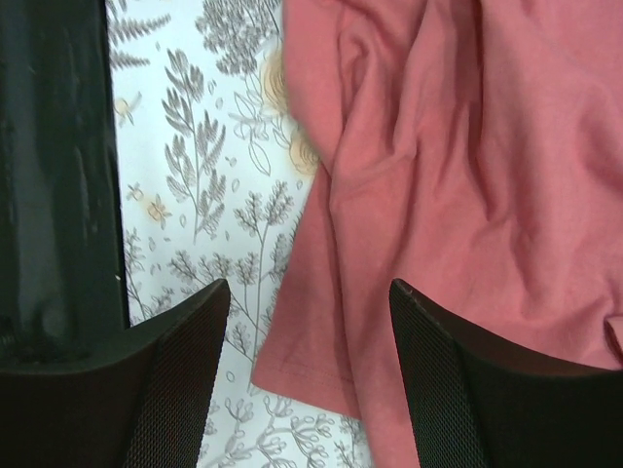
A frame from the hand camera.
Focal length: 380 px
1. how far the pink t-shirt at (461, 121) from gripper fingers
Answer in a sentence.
The pink t-shirt at (461, 121) is located 0.126 meters from the end effector's fingertips.
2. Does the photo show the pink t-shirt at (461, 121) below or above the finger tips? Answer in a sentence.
In the photo, the pink t-shirt at (461, 121) is above the finger tips.
